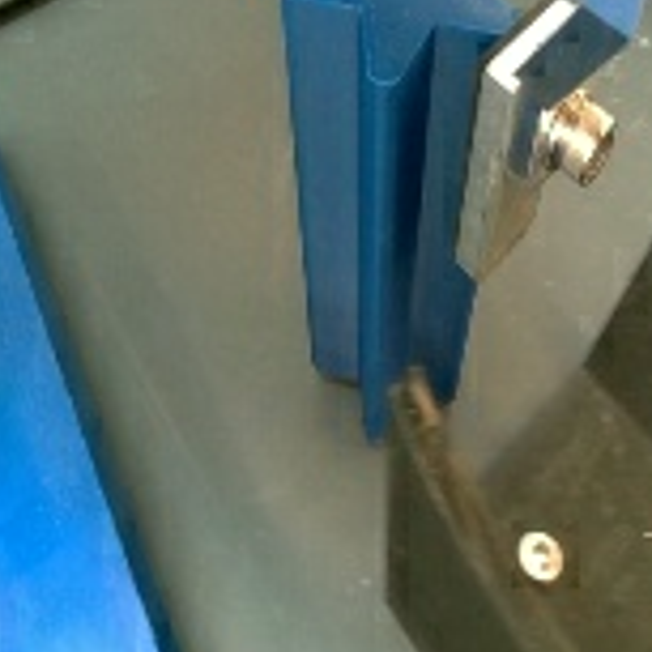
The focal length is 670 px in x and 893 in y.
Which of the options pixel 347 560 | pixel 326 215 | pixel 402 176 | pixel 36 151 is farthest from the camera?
pixel 36 151

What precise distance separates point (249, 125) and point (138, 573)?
14.9cm

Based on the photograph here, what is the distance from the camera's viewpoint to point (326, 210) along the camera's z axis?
156mm

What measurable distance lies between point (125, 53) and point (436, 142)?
0.190m

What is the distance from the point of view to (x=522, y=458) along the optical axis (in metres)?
0.180

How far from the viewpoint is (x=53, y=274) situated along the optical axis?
0.748 ft

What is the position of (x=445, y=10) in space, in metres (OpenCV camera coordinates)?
(0.023, -0.045, 0.123)

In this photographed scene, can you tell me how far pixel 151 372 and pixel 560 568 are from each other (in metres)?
0.125

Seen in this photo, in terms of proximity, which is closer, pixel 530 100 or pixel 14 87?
pixel 530 100

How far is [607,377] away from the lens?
187mm

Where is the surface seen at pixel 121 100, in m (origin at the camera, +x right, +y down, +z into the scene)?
(-0.081, -0.068, 0.267)

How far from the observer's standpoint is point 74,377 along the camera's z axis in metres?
0.181

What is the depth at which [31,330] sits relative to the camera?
0.155 m

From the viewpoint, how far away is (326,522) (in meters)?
0.183

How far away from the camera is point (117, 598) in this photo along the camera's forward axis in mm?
126

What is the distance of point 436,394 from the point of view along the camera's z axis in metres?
0.189

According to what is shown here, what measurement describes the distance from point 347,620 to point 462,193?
8.6 centimetres

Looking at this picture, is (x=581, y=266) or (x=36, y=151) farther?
(x=36, y=151)

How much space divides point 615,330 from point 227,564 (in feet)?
0.385

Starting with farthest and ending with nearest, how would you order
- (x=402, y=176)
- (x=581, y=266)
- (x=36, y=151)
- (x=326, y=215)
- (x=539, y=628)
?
(x=36, y=151) → (x=581, y=266) → (x=326, y=215) → (x=402, y=176) → (x=539, y=628)

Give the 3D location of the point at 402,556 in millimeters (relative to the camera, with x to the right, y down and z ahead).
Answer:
(17, 37, 144)

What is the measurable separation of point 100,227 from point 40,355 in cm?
9.1

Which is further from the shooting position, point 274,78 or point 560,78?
point 274,78
